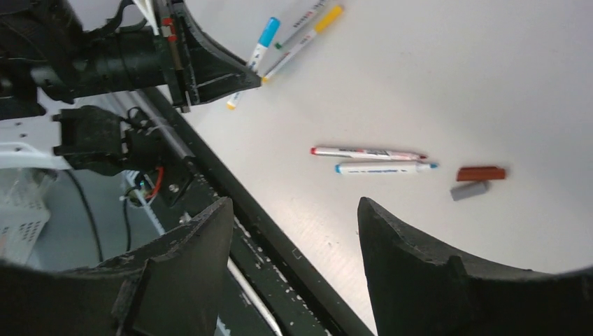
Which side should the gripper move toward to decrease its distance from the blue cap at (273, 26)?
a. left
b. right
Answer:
a.
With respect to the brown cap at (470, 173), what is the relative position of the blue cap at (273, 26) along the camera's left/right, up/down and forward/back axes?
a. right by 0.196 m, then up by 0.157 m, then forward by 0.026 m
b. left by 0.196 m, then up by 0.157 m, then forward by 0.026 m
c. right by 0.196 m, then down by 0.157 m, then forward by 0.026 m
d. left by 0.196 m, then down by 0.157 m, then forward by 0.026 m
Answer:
b.
